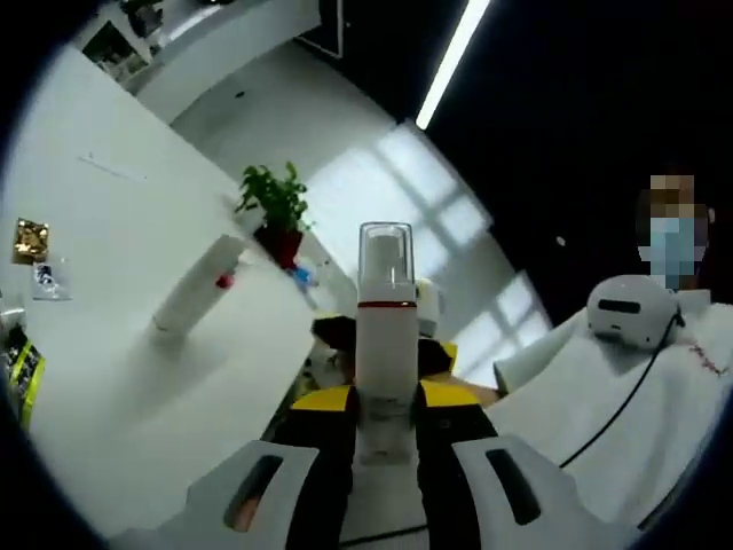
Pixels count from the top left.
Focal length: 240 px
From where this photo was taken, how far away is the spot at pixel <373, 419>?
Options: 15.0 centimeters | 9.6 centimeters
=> 9.6 centimeters
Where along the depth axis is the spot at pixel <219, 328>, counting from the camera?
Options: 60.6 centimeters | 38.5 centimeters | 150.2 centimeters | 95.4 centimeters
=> 38.5 centimeters
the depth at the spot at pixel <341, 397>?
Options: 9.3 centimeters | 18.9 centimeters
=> 9.3 centimeters
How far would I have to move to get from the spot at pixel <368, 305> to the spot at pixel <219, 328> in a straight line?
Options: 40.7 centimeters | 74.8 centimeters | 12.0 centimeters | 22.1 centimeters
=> 40.7 centimeters
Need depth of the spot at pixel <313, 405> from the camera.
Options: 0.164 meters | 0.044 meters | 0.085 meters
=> 0.085 meters
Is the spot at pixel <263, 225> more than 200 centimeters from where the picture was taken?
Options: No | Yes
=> No
